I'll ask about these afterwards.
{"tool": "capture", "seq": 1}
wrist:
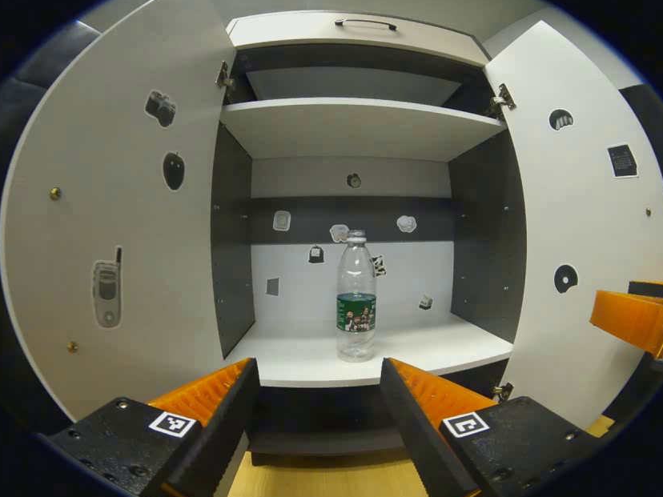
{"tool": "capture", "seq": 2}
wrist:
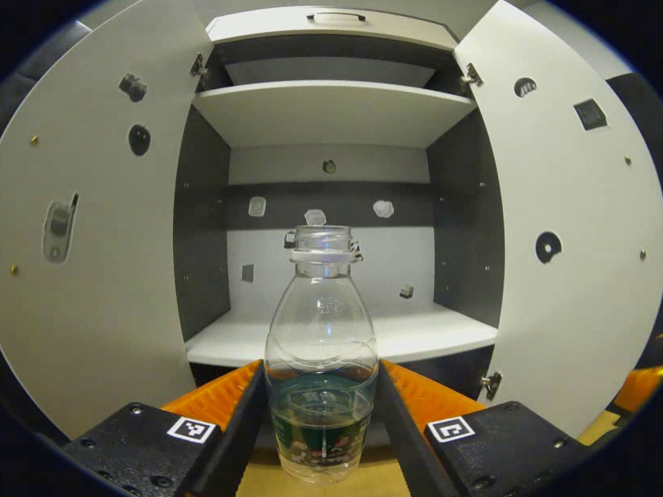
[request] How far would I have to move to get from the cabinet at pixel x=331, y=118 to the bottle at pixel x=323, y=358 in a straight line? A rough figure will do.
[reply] About 48 centimetres
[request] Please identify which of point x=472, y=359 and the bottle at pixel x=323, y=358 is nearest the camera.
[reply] The bottle at pixel x=323, y=358
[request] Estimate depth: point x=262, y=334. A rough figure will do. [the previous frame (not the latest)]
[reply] About 49 centimetres
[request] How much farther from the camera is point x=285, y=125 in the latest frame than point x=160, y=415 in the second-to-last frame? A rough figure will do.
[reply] 40 centimetres
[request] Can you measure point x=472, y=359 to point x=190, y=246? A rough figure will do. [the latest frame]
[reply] About 54 centimetres
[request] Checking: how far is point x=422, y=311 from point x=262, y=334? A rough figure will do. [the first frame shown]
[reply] About 38 centimetres
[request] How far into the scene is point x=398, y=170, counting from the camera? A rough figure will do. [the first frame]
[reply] About 58 centimetres
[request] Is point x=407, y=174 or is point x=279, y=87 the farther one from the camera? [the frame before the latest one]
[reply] Point x=407, y=174
